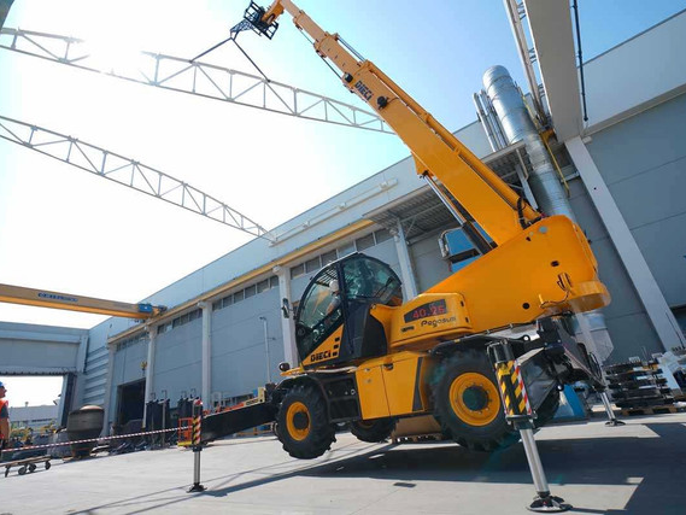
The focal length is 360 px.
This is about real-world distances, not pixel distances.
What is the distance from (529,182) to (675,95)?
4679mm

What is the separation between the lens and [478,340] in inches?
169

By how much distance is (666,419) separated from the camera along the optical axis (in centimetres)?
639

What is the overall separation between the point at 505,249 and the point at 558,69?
7.76 meters

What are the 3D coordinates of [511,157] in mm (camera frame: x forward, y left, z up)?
(12042, -5472, 3256)

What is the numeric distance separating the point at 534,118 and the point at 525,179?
6.99ft

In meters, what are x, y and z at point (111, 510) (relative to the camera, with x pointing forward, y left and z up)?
(4.24, 2.77, -3.02)

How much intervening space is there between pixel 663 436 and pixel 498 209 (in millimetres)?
3555

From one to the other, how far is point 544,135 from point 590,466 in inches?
458

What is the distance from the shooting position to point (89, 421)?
18.2 meters

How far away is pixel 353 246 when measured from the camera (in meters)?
17.2

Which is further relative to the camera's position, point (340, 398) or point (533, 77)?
point (533, 77)

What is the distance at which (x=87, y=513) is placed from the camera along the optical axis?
13.7 feet

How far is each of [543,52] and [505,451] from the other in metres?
9.26

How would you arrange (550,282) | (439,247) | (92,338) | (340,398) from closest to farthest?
1. (550,282)
2. (340,398)
3. (439,247)
4. (92,338)

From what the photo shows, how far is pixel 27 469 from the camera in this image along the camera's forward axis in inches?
468

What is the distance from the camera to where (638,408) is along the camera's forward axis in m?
7.48

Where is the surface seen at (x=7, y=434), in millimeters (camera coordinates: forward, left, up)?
(4198, 4002, -2114)

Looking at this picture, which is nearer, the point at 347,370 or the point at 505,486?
the point at 505,486

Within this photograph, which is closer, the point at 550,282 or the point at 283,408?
the point at 550,282

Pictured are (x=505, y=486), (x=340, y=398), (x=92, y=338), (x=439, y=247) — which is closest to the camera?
(x=505, y=486)

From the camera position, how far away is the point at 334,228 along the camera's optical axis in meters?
17.9

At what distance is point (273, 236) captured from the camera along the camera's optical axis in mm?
20541
